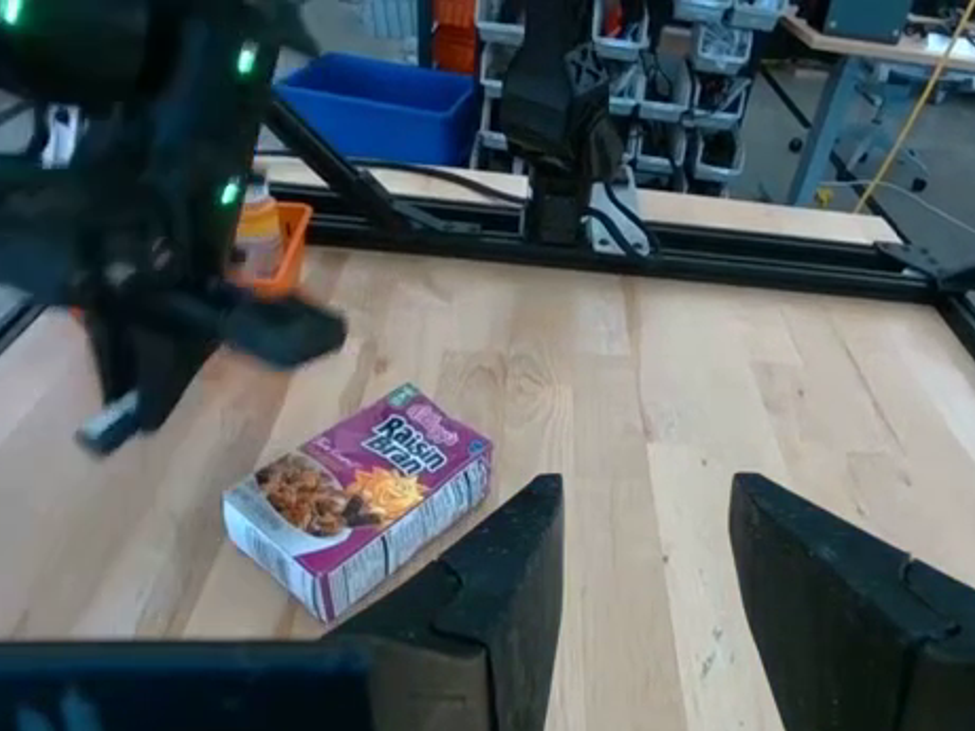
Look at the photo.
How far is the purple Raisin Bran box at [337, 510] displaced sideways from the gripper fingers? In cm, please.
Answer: 12.6 centimeters to the left
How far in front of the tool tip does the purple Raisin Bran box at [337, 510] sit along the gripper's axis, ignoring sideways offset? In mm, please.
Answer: 187 millimeters
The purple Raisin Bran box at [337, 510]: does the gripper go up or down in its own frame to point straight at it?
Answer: down
